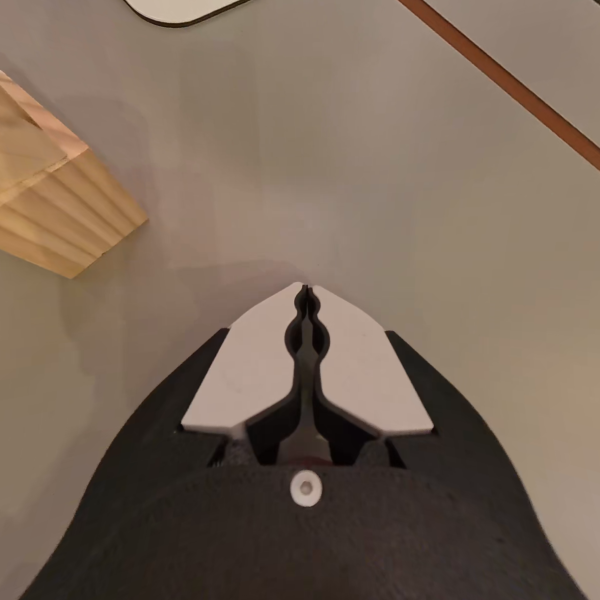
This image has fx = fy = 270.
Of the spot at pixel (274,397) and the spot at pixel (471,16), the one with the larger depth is the spot at pixel (471,16).
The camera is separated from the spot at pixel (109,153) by 0.162 m.
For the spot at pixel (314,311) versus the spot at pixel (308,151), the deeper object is the spot at pixel (308,151).
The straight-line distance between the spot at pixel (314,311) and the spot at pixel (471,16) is 0.308 m.
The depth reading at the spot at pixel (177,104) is 0.175 m.
